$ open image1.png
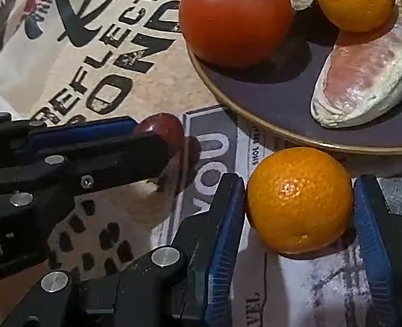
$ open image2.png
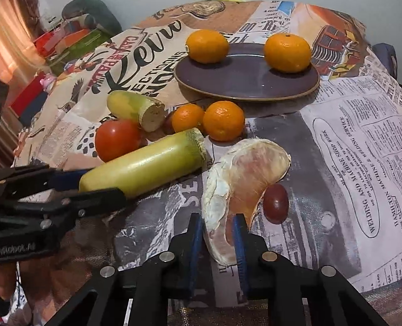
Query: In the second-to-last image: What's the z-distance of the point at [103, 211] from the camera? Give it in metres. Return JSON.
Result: {"value_m": 0.176}
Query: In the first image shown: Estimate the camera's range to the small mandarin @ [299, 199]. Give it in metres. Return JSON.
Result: {"value_m": 0.111}
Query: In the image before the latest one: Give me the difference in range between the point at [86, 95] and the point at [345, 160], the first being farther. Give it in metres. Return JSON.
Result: {"value_m": 0.085}
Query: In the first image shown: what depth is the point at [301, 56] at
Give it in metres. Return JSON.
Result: {"value_m": 0.170}
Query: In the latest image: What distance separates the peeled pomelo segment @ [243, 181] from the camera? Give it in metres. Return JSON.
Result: {"value_m": 0.123}
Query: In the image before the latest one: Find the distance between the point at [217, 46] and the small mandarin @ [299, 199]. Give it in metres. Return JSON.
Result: {"value_m": 0.073}
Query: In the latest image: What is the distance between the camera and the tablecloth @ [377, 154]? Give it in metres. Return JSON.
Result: {"value_m": 0.134}
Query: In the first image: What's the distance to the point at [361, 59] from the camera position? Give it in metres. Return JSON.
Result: {"value_m": 0.133}
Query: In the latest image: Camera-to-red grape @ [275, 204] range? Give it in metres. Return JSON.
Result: {"value_m": 0.127}
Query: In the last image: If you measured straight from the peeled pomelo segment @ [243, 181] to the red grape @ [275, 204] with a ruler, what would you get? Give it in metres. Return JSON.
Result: {"value_m": 0.031}
